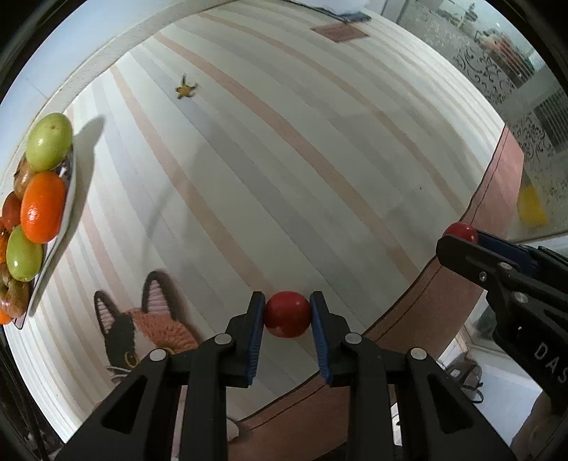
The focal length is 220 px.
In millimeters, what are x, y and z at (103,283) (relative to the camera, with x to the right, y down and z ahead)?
(-151, 36, 132)

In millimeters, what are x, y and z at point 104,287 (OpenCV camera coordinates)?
(-149, 40, 132)

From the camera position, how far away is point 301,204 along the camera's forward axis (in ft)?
0.463

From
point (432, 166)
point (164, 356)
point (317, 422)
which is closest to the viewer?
point (164, 356)

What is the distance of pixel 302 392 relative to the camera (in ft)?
0.408

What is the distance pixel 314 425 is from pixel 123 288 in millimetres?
182

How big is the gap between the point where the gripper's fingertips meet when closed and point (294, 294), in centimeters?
2.2

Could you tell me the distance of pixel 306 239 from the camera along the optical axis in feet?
0.454

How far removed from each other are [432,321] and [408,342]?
0.086 ft

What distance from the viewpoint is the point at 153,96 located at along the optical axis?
0.154m

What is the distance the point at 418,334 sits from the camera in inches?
5.12

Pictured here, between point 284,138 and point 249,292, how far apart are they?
4.37 inches

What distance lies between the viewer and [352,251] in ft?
0.452

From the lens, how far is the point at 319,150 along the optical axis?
14.6 centimetres

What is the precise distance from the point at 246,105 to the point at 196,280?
0.458ft

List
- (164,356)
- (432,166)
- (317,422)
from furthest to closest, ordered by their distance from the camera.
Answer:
(432,166)
(317,422)
(164,356)

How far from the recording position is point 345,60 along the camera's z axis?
0.161 metres

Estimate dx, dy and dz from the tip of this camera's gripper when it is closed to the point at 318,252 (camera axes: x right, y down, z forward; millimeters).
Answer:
(22, -27, 7)

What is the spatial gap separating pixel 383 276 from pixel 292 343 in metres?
0.075

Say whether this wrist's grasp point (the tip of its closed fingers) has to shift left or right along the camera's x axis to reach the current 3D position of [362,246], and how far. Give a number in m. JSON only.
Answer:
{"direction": "right", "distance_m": 0.052}

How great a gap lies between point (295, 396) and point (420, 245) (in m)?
0.142

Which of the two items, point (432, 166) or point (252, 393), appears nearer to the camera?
point (252, 393)

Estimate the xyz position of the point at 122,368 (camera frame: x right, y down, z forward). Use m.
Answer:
(-0.139, 0.111, 0.123)

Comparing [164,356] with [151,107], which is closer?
[164,356]

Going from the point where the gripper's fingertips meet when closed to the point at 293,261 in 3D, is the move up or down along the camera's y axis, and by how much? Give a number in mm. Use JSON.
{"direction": "up", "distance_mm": 21}

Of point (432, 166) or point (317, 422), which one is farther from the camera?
point (432, 166)

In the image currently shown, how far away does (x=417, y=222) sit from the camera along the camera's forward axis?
0.141 metres
